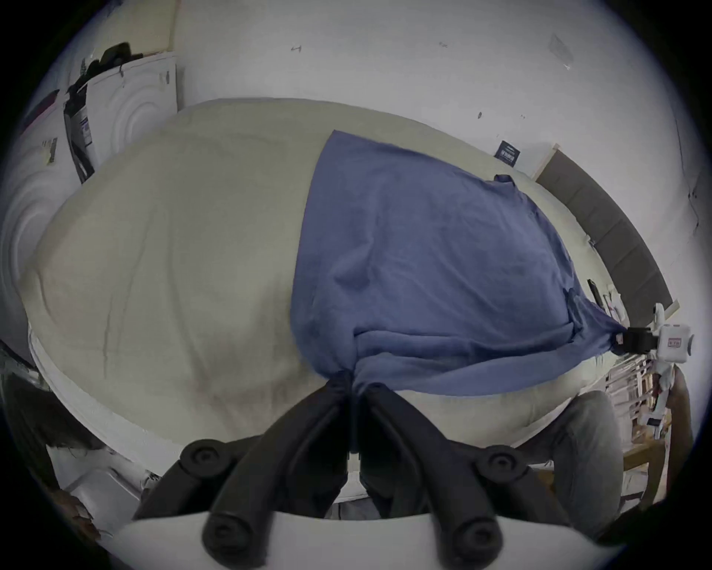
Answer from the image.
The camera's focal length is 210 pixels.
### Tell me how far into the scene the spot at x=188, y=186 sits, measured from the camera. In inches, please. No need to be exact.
8 inches

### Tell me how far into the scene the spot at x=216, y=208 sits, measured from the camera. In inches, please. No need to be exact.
8 inches

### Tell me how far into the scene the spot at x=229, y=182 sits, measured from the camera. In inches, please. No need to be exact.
9 inches

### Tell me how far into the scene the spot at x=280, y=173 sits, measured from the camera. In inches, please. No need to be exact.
10 inches

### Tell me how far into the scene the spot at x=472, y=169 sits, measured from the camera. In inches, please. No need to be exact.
19 inches

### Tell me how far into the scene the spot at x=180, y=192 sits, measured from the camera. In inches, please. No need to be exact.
8 inches

